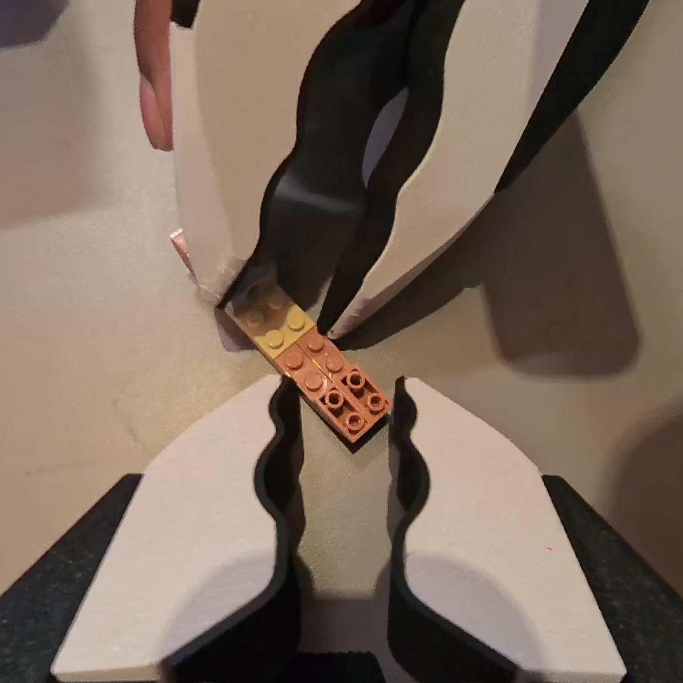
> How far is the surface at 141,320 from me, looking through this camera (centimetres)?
15.0
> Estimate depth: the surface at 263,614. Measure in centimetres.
6.3
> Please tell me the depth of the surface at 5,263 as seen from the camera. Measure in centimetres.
15.2
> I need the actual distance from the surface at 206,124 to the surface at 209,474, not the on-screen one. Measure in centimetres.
6.6
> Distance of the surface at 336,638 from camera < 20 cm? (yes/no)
Yes.
